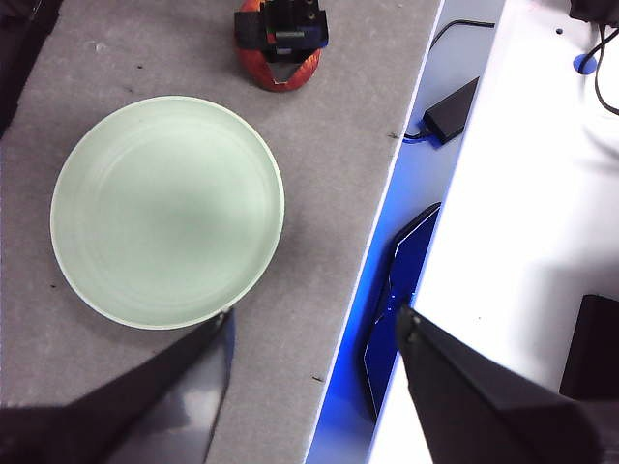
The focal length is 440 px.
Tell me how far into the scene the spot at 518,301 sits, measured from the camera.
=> Depth: 35.9 centimeters.
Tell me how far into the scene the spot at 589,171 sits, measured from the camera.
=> Depth: 36.8 centimeters.
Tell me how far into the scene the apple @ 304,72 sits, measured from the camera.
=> Depth: 36.8 centimeters.
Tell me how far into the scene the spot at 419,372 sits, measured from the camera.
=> Depth: 11.2 centimeters.
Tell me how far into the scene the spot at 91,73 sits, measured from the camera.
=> Depth: 42.1 centimeters.
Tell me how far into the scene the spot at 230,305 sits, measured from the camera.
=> Depth: 37.7 centimeters.
